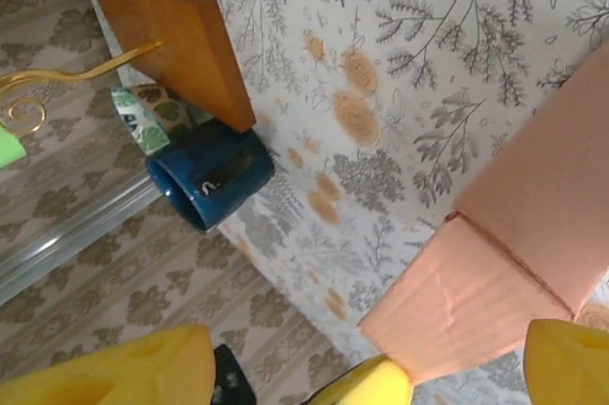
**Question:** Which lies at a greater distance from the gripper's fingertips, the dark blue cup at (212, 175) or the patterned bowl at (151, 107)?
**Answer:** patterned bowl

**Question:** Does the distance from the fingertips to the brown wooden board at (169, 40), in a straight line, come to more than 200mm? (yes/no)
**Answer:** yes

